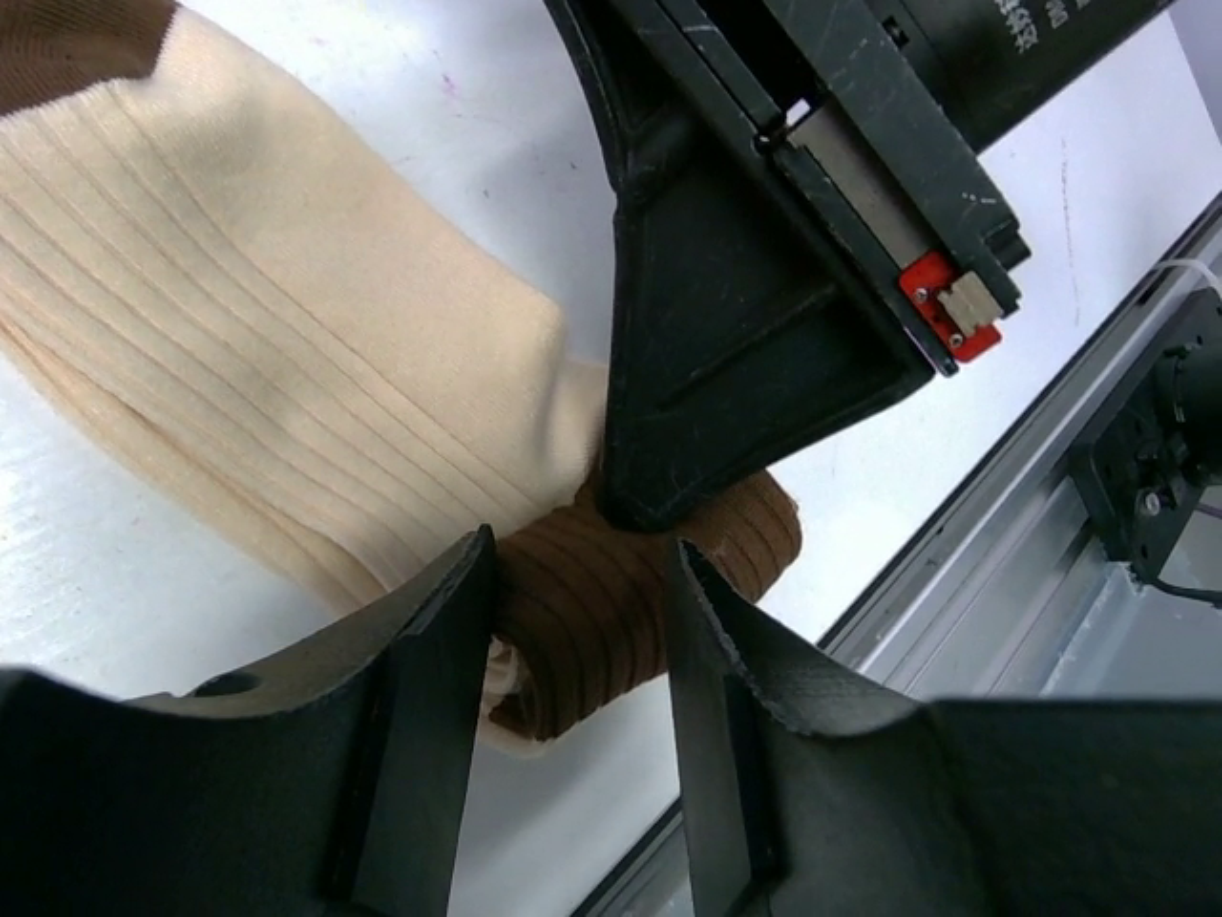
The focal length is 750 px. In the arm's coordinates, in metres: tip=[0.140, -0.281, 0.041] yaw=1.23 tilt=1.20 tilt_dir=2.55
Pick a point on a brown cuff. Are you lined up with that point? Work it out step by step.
Brown cuff: pixel (583, 583)
Where the gripper would land if it went straight down: (555, 556)
Gap right in the picture ≈ 0.004 m
Gap up in the picture ≈ -0.006 m
Picture right, in the arm's axes = (cos(yaw), sin(yaw)) = (cos(1.23), sin(1.23)) = (0.334, 0.942)
Picture up, in the arm's axes = (-sin(yaw), cos(yaw)) = (-0.942, 0.334)
Move = gap right × picture right + gap up × picture up = 0.004 × (0.334, 0.942) + (-0.006) × (-0.942, 0.334) = (0.007, 0.002) m
Target = tip + move = (0.140, -0.281) + (0.007, 0.002) = (0.147, -0.279) m
Distance to move = √(0.007² + 0.002²) = 0.007 m
Lined up (within 0.02 m)? 0.007 < 0.02, so yes
